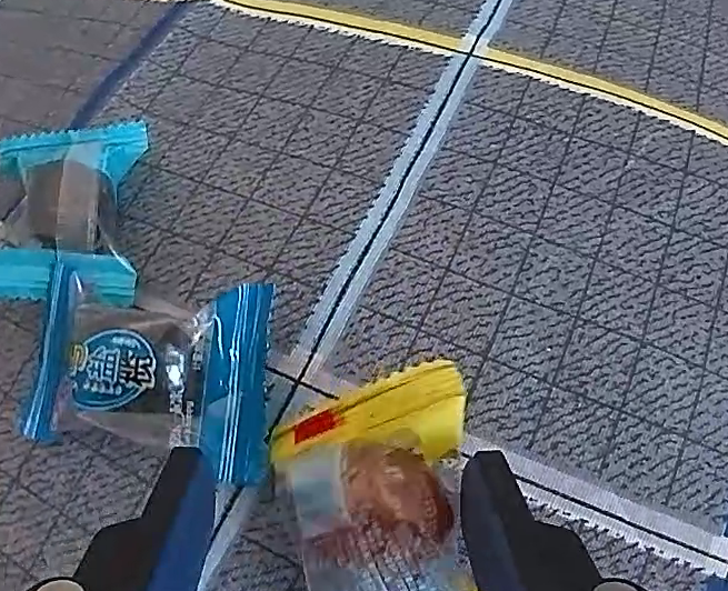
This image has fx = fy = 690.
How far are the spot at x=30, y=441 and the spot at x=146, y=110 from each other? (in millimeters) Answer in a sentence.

The segment joining the spot at x=30, y=441 and the spot at x=146, y=110 has a length of 104mm.

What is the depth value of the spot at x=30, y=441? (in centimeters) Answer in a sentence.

From the viewpoint of this photo, the spot at x=30, y=441 is 15.0cm away.

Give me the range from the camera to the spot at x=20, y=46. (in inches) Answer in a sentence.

Along the camera's viewing axis, the spot at x=20, y=46 is 8.9in out.

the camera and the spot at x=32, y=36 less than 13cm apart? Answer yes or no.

no

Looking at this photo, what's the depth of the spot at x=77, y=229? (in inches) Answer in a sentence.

Along the camera's viewing axis, the spot at x=77, y=229 is 6.0in out.

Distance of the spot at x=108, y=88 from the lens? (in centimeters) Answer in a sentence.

From where the picture was taken, the spot at x=108, y=88 is about 20.3cm away.

